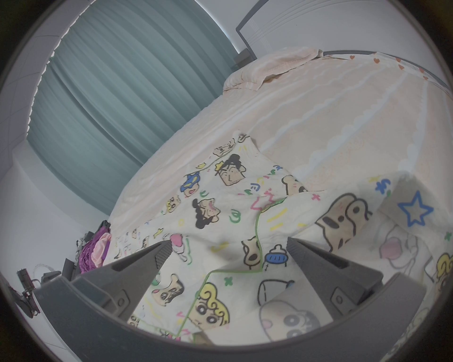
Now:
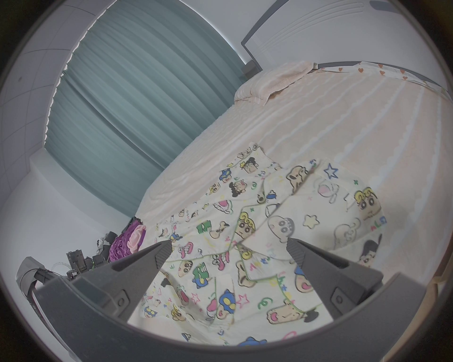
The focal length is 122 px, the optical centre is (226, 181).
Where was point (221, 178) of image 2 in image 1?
[183, 188]
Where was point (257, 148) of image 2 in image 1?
[245, 139]
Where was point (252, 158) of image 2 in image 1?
[235, 156]
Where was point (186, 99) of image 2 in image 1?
[170, 88]
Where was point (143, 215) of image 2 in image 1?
[112, 221]
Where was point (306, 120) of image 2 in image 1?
[325, 101]
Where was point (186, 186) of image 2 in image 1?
[149, 191]
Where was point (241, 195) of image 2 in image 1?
[210, 229]
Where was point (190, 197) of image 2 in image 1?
[149, 209]
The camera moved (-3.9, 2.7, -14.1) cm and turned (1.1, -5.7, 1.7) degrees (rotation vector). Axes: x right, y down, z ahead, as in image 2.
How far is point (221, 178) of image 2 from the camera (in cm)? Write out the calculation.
Same point in image 1: (183, 188)
Lens distortion: small
With the camera's turn undone = (183, 188) rotated by (-1.1, 5.7, -1.7) degrees = (196, 191)
Disparity in x = 196 - 221 = -25 px
Pixels from centre = 196 - 226 = -30 px
Depth = (focal length * move right - pixels from centre * move ahead) / disparity = (122 * (-3.9) - (-30) * (-14.1)) / (-25) = (-475.8 - 423) / (-25) = -898.8 / (-25) = 36.0 cm
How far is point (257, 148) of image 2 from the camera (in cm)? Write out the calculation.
Same point in image 1: (245, 139)
Lens distortion: small
With the camera's turn undone = (245, 139) rotated by (-1.1, 5.7, -1.7) degrees = (256, 140)
Disparity in y = 140 - 148 = -8 px, too small to triangulate
Depth by eye: about 32.3 cm
